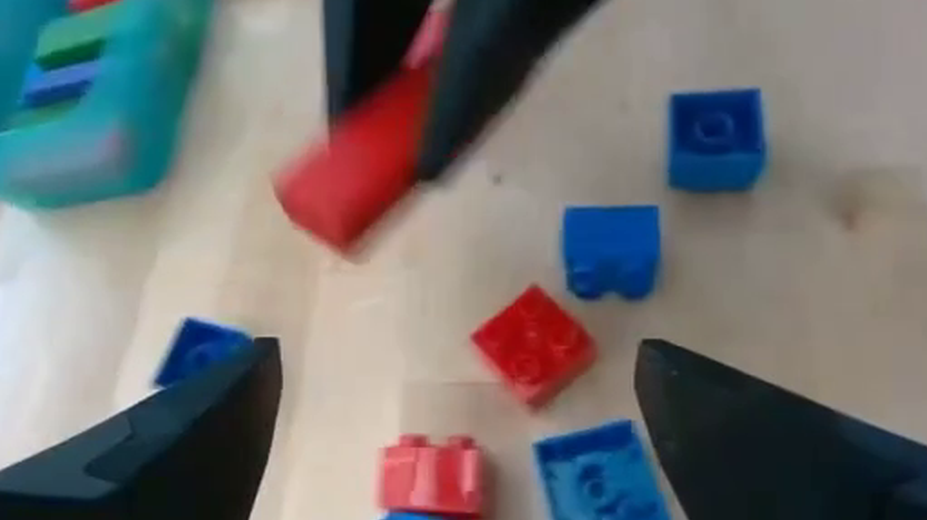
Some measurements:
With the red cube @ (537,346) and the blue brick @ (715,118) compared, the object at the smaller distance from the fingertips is the red cube.
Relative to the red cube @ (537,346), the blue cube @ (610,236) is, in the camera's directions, 1.0 in right, 1.5 in up and 0.1 in back.
